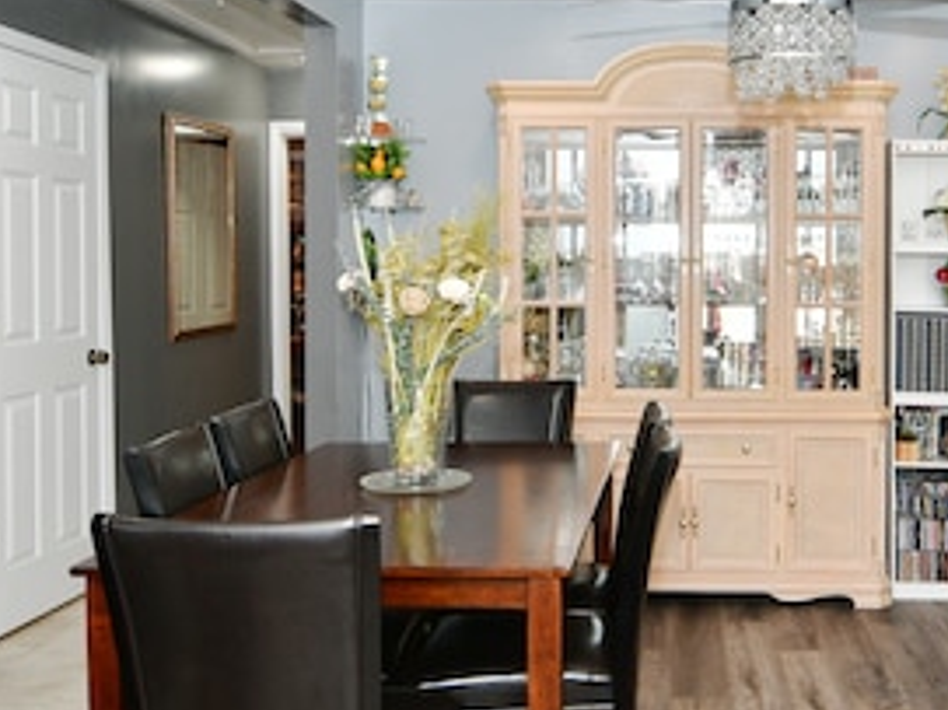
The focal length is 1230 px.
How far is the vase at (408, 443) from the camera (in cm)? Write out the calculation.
Opposite edges: (401, 380), (401, 496)
Actual size ≈ 27.0 cm
Apparent size = 496 − 380 = 116 px
Distance = focal length × actual size ÷ apparent size = 1230 × 27.0 ÷ 116 = 286.3 cm
